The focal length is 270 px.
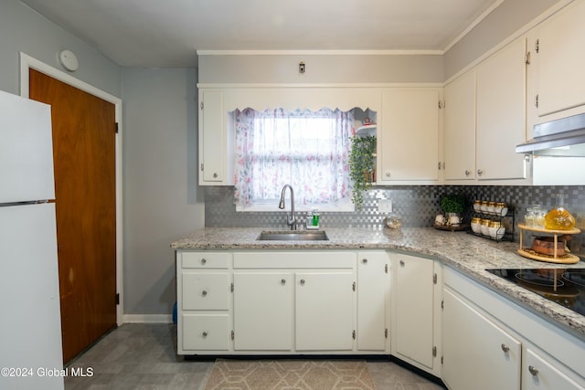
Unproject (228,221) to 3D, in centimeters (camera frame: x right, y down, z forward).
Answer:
(-62, 25, 259)

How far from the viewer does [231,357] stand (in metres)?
2.03

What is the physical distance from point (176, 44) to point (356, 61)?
1484 millimetres

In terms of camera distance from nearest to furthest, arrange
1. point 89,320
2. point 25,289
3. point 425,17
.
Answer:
point 25,289 → point 425,17 → point 89,320

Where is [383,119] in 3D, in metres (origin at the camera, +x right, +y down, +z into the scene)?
(0.77, -0.64, 2.28)

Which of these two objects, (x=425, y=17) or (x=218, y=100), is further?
(x=218, y=100)

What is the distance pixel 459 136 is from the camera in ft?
6.64

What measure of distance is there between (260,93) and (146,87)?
119 centimetres

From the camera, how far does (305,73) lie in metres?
2.27

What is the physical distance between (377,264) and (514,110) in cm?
122

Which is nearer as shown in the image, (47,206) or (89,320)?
(47,206)

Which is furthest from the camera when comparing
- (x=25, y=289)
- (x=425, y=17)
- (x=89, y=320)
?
(x=89, y=320)

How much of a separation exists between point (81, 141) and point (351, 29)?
223 centimetres

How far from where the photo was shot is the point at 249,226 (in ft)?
8.45

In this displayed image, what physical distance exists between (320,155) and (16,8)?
2.29 m

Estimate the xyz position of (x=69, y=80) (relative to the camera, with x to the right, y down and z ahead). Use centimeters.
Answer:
(-165, -85, 201)

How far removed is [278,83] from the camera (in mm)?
2271

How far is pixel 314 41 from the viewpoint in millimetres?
2139

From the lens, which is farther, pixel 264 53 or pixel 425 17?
pixel 264 53

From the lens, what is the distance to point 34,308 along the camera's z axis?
1168 millimetres

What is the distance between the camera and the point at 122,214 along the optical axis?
260 cm

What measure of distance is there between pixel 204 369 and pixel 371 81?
2577 millimetres

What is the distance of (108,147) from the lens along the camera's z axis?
242 centimetres
